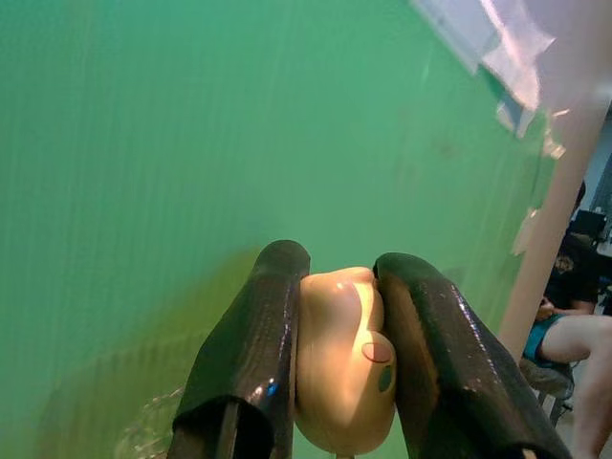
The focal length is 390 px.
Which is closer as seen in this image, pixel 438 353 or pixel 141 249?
pixel 438 353

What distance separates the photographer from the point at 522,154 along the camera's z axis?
0.302 metres

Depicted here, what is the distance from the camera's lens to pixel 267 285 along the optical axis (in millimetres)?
79

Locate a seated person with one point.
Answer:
(574,315)

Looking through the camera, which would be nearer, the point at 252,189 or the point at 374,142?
the point at 252,189

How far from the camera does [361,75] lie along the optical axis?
0.121m

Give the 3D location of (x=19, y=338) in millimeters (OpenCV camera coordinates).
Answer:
(-54, 20, 71)

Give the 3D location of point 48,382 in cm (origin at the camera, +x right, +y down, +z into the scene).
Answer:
(-5.3, 3.0, 7.7)

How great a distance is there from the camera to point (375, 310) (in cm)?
8.3

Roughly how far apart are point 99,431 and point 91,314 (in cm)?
3.0

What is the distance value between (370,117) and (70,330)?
4.15 inches

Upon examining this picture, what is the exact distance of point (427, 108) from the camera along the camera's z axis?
16.1 cm

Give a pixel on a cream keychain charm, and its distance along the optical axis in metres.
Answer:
[344,358], 0.072 metres

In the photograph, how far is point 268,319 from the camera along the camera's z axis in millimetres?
67

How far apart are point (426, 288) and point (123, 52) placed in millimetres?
71

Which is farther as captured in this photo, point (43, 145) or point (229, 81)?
point (229, 81)

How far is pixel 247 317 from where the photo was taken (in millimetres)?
69

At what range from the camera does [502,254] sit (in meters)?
0.350

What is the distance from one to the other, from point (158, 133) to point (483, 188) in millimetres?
224
